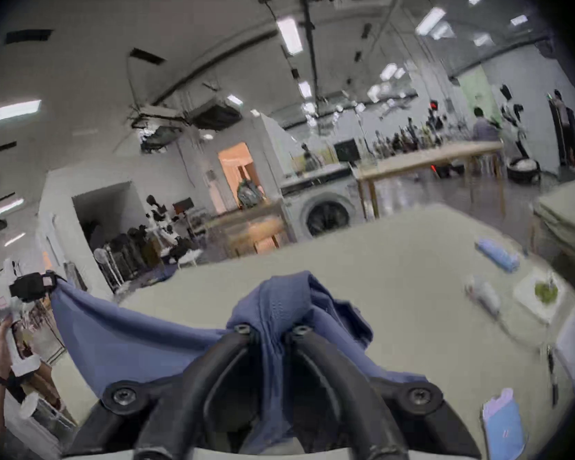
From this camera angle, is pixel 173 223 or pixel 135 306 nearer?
pixel 135 306

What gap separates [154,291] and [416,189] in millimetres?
4282

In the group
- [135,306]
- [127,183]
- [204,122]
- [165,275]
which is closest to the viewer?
[135,306]

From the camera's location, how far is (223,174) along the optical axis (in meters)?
6.58

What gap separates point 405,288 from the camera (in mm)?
482

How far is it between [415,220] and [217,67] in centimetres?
741.0

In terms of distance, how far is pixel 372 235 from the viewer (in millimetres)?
858

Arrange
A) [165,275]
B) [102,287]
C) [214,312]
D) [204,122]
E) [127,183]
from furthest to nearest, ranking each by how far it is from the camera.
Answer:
[204,122]
[127,183]
[102,287]
[165,275]
[214,312]

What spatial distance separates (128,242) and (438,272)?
19.377ft

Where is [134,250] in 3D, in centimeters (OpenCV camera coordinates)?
(-406.4, 52.9, 415.3)

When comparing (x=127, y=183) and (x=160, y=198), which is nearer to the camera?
(x=127, y=183)

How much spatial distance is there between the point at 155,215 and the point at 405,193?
504.4cm

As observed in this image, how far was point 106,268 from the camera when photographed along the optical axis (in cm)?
318.2

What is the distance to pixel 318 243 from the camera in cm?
99.1

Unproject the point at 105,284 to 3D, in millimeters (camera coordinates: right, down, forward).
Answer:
(-3755, 1144, 2773)

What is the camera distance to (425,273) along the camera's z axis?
496mm

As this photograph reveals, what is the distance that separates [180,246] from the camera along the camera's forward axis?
365.2 cm

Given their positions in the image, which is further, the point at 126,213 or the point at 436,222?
the point at 126,213

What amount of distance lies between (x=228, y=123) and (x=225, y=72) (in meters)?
2.18

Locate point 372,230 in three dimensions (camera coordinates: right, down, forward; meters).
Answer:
(0.415, 0.003, 0.899)

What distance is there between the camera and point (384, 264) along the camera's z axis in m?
0.62

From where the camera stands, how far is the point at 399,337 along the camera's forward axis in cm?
35.1

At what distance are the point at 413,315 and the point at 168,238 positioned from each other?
4322 millimetres
